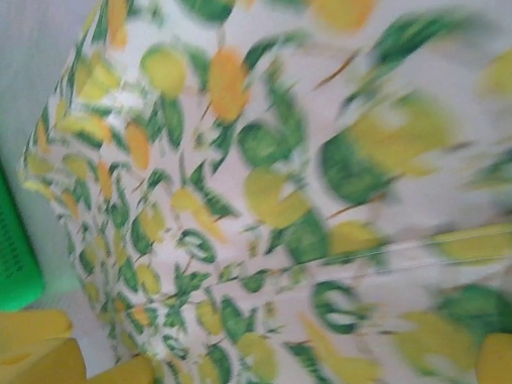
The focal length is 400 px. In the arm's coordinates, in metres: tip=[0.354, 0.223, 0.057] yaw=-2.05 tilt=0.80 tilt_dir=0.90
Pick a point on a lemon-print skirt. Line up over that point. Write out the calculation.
Lemon-print skirt: pixel (318, 176)
Spot straight below the gripper: (378, 289)
Error right in the picture ≈ -0.021 m
Error up in the picture ≈ 0.033 m
Picture right, in the arm's axes = (cos(yaw), sin(yaw)) = (cos(-2.05), sin(-2.05)) = (-0.461, -0.887)
Picture up, in the arm's axes = (-sin(yaw), cos(yaw)) = (0.887, -0.461)
Move = error right × picture right + error up × picture up = -0.021 × (-0.461, -0.887) + 0.033 × (0.887, -0.461) = (0.039, 0.003) m
New position = tip + move = (0.354, 0.223) + (0.039, 0.003) = (0.393, 0.226) m
Length of the move = √(0.039² + 0.003²) = 0.039 m
Lined up already (within 0.02 m)? 0.039 ≥ 0.02, so no
